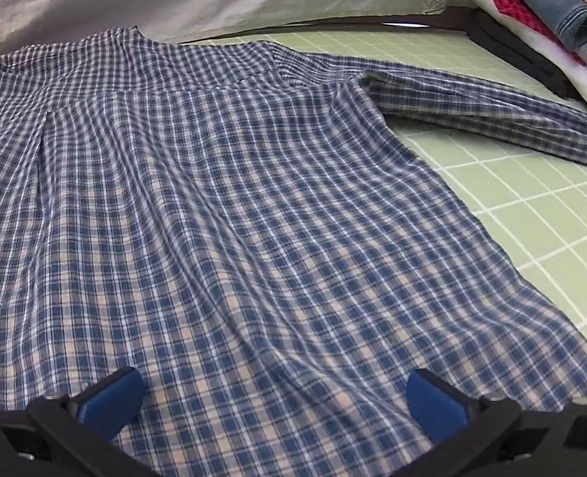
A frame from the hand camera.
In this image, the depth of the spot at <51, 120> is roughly 284 millimetres.
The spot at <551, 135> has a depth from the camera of 292 millimetres.
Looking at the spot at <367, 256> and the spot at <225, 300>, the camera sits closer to the spot at <225, 300>.
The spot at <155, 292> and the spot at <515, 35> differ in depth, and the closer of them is the spot at <155, 292>.
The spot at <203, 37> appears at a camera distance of 475 millimetres.
